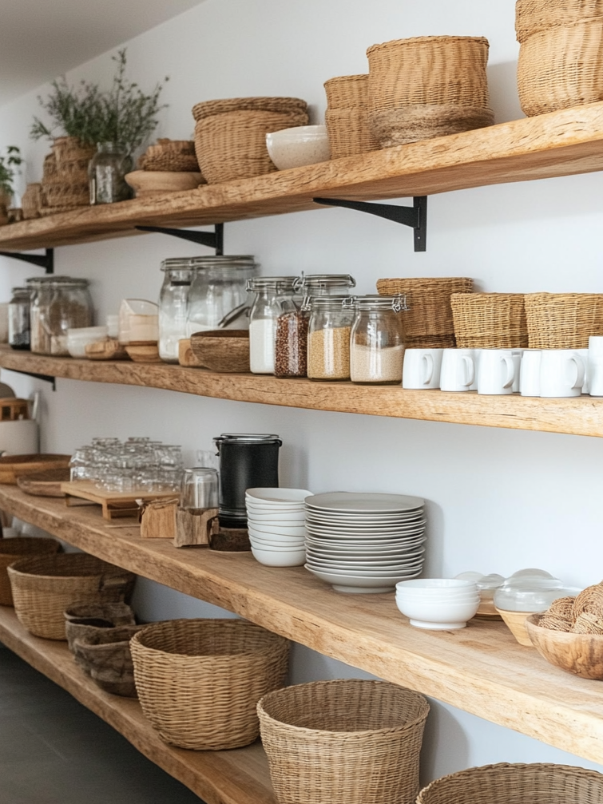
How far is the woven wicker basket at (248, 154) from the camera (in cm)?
276.0
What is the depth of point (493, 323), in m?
2.03
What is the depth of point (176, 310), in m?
3.21
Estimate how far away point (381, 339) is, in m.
2.25
